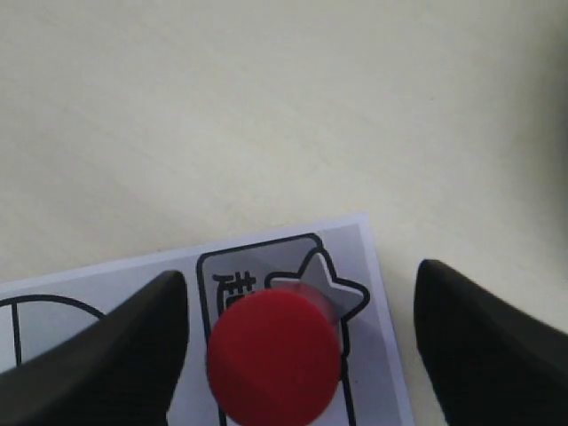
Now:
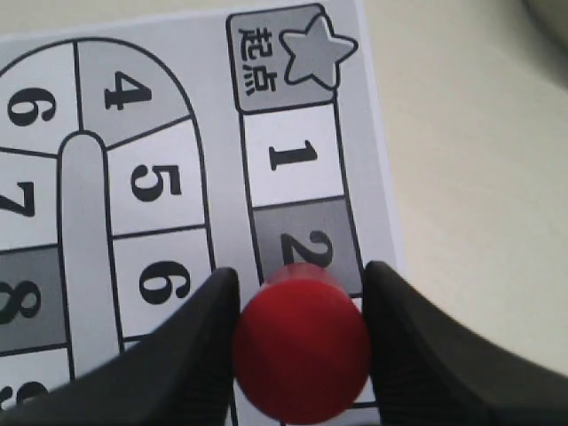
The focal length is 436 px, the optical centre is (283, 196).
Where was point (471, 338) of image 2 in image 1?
on the gripper
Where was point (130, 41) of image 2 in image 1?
[79, 297]
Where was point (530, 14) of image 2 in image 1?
out of view
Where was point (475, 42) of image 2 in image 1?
[533, 284]
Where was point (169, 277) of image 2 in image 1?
out of view
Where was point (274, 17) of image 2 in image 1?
[258, 255]
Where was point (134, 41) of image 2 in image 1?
[84, 296]
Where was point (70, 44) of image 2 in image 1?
[9, 306]
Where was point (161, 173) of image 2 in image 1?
out of view
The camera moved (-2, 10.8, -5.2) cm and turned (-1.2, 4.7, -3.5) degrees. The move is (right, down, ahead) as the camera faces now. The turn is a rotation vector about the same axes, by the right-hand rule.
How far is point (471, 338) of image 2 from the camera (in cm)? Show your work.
Same point in image 1: it moves with the camera, so can't triangulate
Estimated depth ≈ 7.7 cm
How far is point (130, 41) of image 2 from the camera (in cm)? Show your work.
Same point in image 1: (79, 297)
Lens distortion: small
Corrected for the turn = (79, 297) rotated by (1.2, -4.7, 3.5) degrees = (29, 277)
Shift in y = 277 − 41 = 236 px
Pixels from centre = 277 − 196 = 81 px
Depth = (focal length × move down − pixels from centre × move ahead) ÷ shift = (436 × 10.8 − 81 × (-5.2)) ÷ 236 = (4708.8 − (-421.2)) ÷ 236 = 5130 ÷ 236 = 21.7 cm
